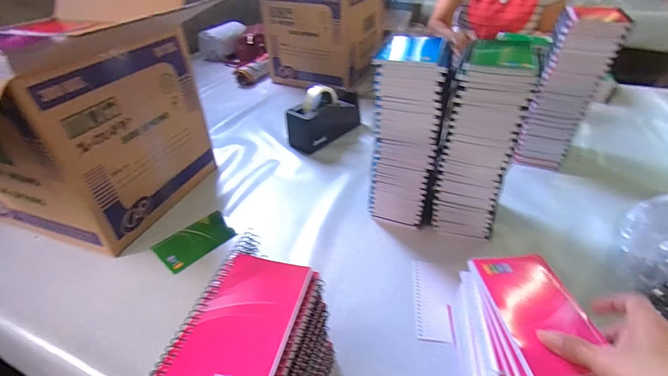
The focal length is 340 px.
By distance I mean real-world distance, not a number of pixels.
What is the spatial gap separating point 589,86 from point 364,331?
580 millimetres

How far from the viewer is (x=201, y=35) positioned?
47.82 inches

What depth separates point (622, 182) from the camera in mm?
672

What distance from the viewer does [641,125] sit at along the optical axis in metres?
0.823

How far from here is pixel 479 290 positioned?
0.364 metres

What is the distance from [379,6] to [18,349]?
3.757ft

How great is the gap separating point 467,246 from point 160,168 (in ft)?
1.758

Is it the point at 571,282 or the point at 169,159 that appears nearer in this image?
the point at 571,282

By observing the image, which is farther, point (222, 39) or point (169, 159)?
point (222, 39)

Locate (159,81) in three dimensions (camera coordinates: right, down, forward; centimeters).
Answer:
(-28.5, -17.3, 56.0)

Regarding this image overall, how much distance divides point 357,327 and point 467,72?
357mm

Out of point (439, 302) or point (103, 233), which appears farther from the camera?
point (103, 233)

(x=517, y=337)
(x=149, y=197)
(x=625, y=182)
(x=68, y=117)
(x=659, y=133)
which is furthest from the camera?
(x=659, y=133)

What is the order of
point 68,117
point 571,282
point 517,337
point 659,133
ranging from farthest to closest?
point 659,133
point 571,282
point 68,117
point 517,337

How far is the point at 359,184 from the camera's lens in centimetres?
68.8

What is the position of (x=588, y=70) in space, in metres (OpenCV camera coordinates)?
(0.448, -0.207, 0.605)

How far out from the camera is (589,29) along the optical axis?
0.582 meters

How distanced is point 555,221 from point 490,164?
0.222m

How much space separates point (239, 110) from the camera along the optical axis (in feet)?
3.128

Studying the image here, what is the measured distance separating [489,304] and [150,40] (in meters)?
0.586

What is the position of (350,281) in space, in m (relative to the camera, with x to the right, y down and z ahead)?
(0.025, 0.139, 0.511)

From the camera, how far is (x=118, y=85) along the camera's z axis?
49.9 centimetres

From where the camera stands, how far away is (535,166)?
718mm
